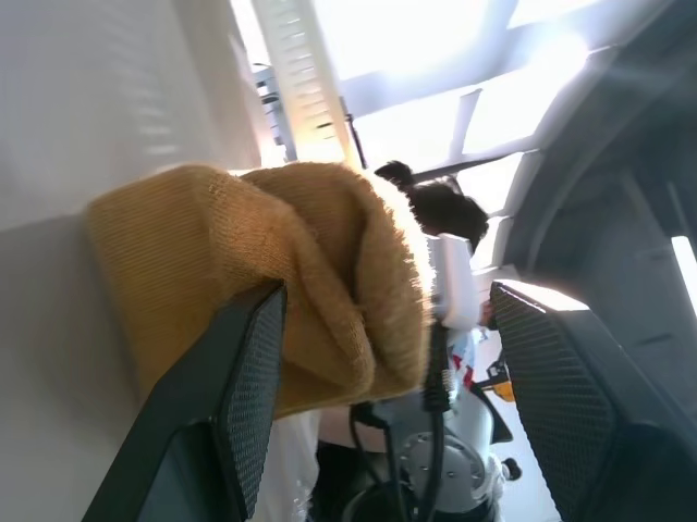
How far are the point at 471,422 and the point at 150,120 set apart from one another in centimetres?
25.1

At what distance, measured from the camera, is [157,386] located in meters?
0.065

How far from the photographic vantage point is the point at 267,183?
0.115 m

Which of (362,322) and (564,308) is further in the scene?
(362,322)

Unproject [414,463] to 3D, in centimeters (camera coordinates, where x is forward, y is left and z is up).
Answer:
(26.5, -4.0, -12.4)

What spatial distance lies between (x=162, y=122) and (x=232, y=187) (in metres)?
0.172

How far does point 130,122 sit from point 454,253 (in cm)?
16.0

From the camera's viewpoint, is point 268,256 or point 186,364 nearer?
point 186,364

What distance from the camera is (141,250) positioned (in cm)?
11.3

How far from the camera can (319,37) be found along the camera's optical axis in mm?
334

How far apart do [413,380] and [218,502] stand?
61 millimetres

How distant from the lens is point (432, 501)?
0.245 metres

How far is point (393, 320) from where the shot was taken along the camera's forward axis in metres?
0.102

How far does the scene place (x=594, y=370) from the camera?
64mm

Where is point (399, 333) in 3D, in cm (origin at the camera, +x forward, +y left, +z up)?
(10.6, -1.2, -1.7)

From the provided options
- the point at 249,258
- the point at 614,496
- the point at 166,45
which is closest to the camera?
the point at 614,496

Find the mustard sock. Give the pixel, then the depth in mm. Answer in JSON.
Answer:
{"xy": [317, 283], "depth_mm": 104}

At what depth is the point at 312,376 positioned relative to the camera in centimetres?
11.3
